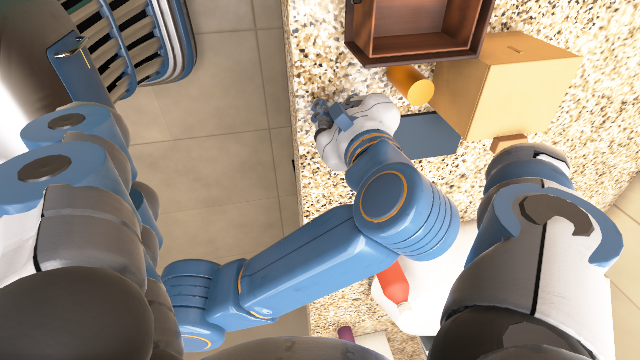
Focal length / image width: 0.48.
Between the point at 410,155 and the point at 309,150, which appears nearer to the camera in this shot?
the point at 309,150

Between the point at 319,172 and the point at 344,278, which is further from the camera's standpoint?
the point at 319,172

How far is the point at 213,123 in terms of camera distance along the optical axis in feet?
4.76

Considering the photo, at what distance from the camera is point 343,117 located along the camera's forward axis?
0.34 meters

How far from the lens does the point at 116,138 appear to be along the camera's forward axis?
0.298 feet

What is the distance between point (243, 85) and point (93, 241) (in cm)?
140.9

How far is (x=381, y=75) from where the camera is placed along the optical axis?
0.46m

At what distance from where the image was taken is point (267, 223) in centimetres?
193.6

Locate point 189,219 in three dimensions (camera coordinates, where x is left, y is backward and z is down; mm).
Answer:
(739, -1788, 224)

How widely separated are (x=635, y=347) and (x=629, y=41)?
2.561 ft

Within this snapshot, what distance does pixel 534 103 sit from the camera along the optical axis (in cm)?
39.8

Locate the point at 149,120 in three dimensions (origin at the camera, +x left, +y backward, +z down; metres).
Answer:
(0.745, -1.380, -0.260)

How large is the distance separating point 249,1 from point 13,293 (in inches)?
52.54

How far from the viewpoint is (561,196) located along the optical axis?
3.14 inches

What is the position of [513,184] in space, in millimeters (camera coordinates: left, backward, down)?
(-51, -84, 1)

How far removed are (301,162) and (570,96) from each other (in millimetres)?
486

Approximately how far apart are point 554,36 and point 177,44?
1.03 metres

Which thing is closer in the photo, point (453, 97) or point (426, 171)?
point (453, 97)

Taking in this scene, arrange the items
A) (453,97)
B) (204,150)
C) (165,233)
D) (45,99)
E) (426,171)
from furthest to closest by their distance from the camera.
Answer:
(165,233)
(204,150)
(426,171)
(45,99)
(453,97)

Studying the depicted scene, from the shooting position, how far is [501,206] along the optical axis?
3.03 inches

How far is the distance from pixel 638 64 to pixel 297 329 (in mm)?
2398

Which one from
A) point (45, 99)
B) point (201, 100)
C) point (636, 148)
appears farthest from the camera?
point (201, 100)

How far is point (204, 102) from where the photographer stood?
1.38 m
